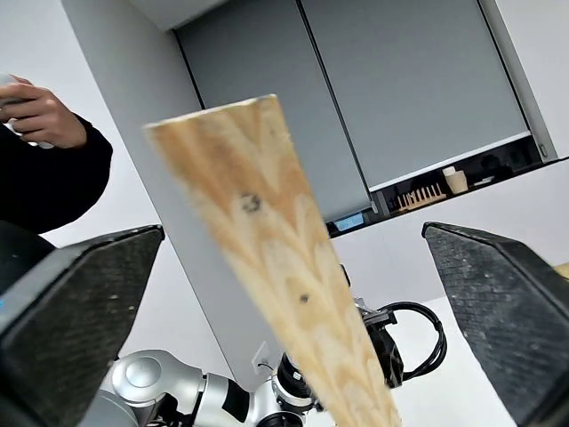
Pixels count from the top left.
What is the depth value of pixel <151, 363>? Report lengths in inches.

Roughly 14 inches

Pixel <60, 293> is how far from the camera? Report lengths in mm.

Roughly 52 millimetres

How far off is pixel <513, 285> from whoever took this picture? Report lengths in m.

Roughly 0.06 metres

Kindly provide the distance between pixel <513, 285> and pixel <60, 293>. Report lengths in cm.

Roughly 9 centimetres

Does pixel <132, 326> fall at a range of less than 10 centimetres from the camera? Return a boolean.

True

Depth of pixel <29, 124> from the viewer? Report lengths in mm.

Roughly 341 millimetres

